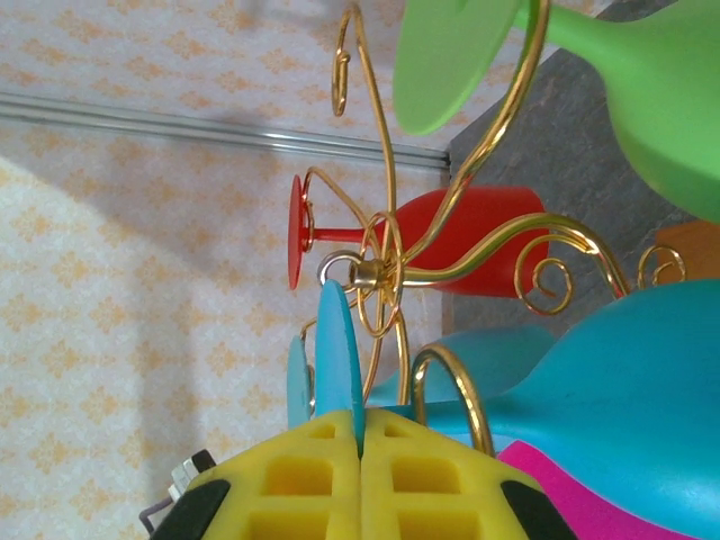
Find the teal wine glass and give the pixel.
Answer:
[630,377]

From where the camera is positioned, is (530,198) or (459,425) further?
(530,198)

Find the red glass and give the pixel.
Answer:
(473, 241)

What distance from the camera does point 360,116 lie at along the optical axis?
2.505 feet

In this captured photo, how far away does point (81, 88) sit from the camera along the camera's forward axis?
0.680 metres

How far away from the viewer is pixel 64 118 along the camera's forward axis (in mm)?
717

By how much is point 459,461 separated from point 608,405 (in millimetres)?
63

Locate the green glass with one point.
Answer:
[664, 101]

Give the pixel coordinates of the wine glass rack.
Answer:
[388,271]

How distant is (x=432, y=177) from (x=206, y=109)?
0.454 m

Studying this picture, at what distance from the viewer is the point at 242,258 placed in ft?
2.590

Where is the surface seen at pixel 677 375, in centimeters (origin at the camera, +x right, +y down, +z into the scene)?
(7.8, 2.7, 10.8)

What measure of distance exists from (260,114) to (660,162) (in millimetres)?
715

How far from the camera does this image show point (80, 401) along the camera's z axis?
69.1cm

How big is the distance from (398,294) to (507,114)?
0.343 ft

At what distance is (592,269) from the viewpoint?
0.492 metres

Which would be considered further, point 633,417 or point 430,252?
point 430,252

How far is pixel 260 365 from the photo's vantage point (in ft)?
2.538

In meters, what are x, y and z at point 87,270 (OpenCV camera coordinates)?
(-0.456, 0.007, 0.718)

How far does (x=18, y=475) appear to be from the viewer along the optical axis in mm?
657

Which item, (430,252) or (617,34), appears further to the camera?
(430,252)
